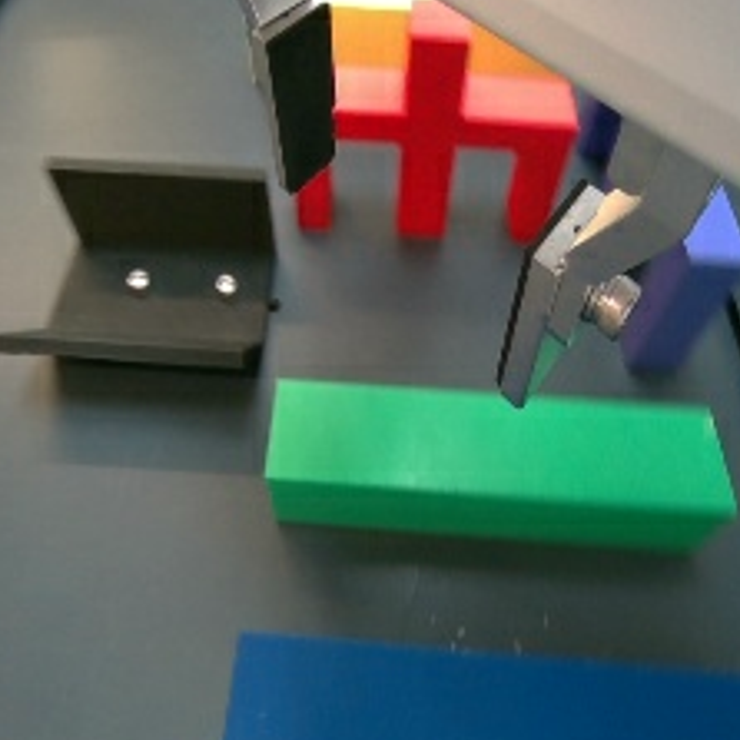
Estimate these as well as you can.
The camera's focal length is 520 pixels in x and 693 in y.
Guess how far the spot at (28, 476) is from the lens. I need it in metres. approx. 0.255 metres
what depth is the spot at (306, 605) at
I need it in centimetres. approx. 23.2 centimetres
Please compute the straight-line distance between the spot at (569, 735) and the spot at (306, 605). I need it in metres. approx. 0.112 metres
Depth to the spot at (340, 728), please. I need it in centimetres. approx. 17.9 centimetres
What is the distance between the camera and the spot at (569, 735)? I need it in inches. approx. 7.0 inches
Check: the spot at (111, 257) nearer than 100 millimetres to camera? no
